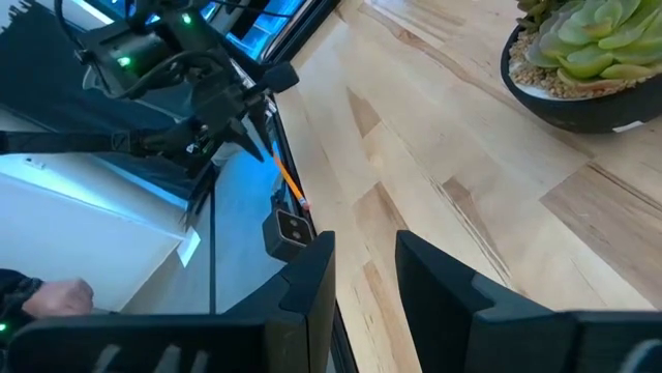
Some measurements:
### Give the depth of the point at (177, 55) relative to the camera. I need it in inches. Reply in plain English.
From the viewpoint of this photo, the point at (177, 55) is 13.7 inches away.

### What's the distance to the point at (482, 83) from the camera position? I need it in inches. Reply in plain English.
In camera coordinates, the point at (482, 83) has a depth of 11.9 inches.

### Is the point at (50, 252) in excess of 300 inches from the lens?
no

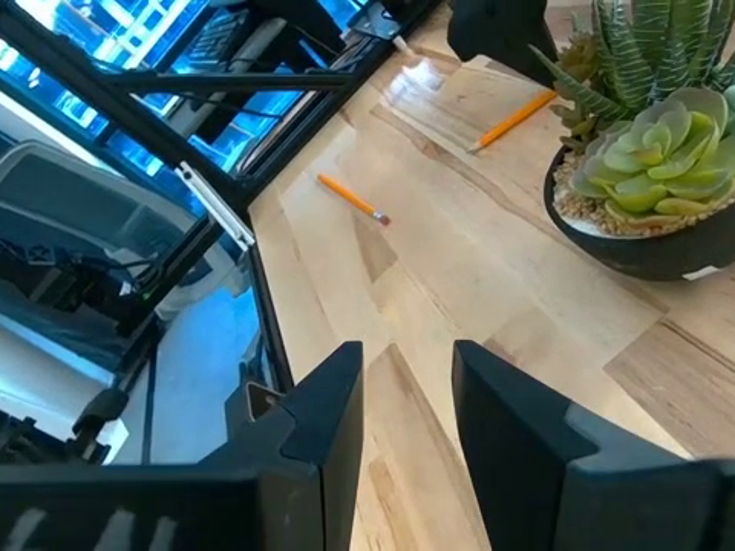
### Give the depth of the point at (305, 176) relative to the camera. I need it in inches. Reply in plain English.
From the viewpoint of this photo, the point at (305, 176) is 25.3 inches away.

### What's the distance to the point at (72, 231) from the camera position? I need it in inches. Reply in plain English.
In camera coordinates, the point at (72, 231) has a depth of 63.9 inches.

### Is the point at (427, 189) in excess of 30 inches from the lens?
no

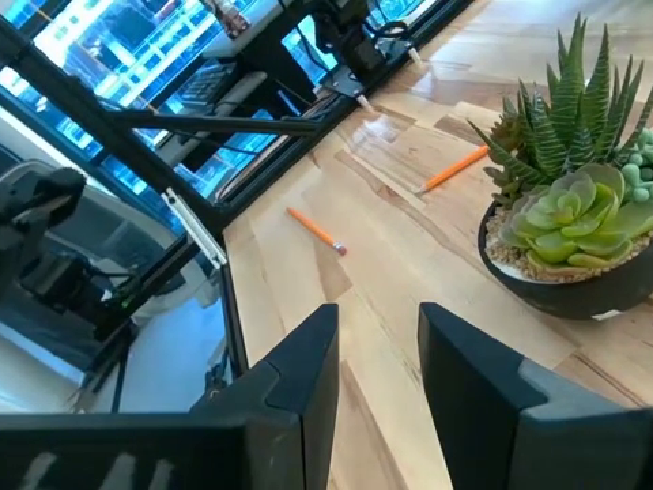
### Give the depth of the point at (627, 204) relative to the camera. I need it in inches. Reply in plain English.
From the viewpoint of this photo, the point at (627, 204) is 8.3 inches away.

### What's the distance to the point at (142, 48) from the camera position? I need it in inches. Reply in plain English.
In camera coordinates, the point at (142, 48) has a depth of 131.6 inches.

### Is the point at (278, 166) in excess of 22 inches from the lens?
yes

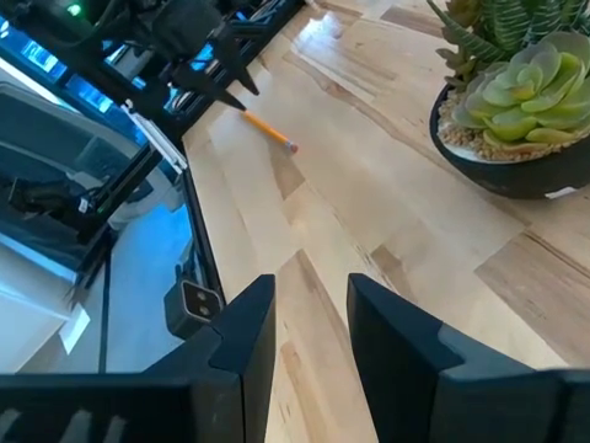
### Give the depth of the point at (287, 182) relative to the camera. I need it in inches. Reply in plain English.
From the viewpoint of this photo, the point at (287, 182) is 16.6 inches away.

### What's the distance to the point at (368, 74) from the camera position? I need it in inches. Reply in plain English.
In camera coordinates, the point at (368, 74) has a depth of 16.8 inches.

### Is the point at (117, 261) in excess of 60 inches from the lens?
yes

